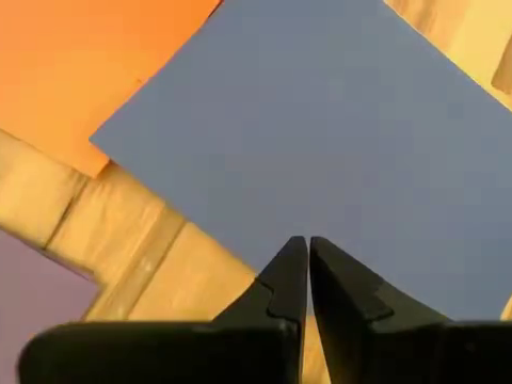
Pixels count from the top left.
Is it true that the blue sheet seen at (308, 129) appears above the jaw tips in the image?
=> Yes.
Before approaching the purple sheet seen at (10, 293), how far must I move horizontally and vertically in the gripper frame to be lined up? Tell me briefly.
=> Move 17cm to the left and 7cm down.
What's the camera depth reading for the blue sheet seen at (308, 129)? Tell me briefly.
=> Depth: 26cm.
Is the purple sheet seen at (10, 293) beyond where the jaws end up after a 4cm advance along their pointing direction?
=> yes
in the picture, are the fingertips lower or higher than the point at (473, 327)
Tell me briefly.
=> The fingertips are higher in the picture.
